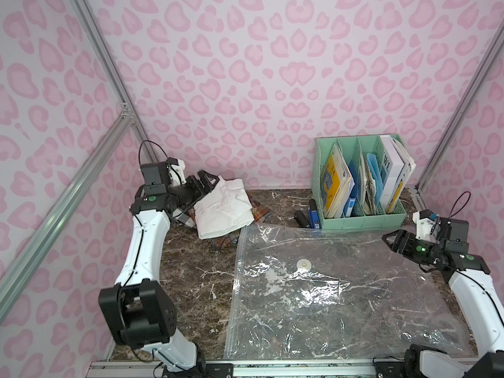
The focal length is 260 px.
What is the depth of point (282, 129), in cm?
105.1
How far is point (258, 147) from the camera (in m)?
1.107
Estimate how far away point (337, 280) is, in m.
0.901
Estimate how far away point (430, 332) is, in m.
0.790
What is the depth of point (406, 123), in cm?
102.7
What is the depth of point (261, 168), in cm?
119.8
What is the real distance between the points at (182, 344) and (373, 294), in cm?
62.7
